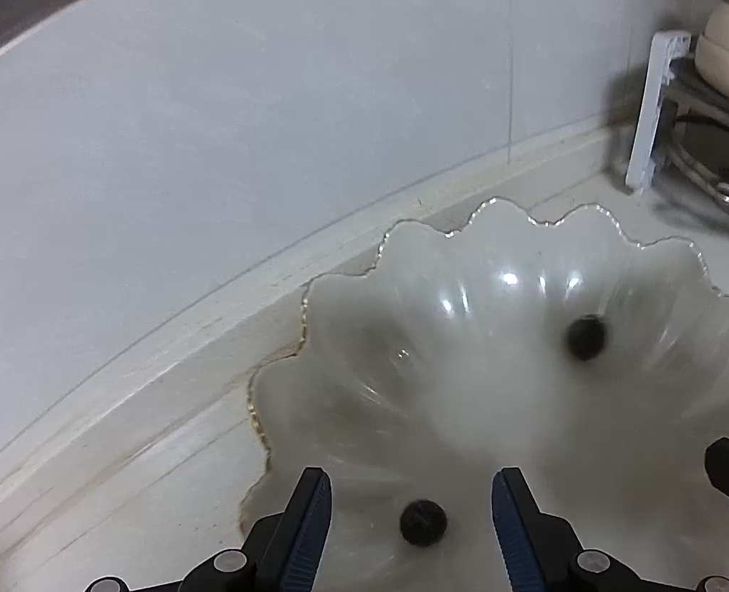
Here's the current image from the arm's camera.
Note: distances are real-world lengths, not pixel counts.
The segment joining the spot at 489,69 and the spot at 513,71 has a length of 1.0 in.
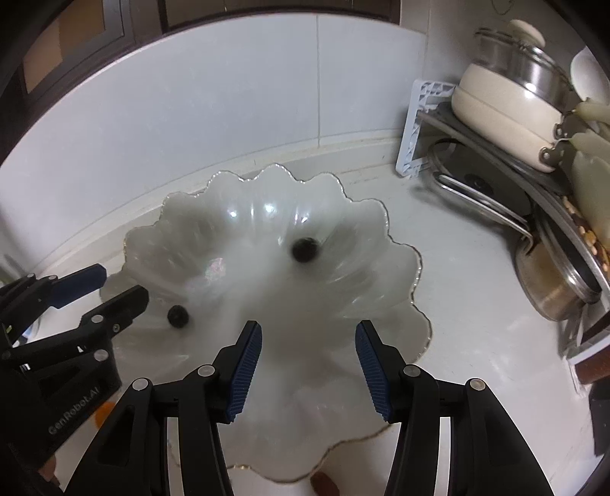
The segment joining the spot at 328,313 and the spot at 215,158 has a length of 9.2 in.
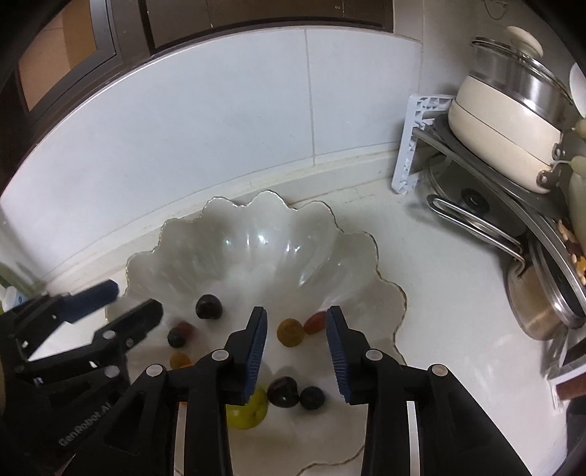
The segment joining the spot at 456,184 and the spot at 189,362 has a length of 17.8 in.
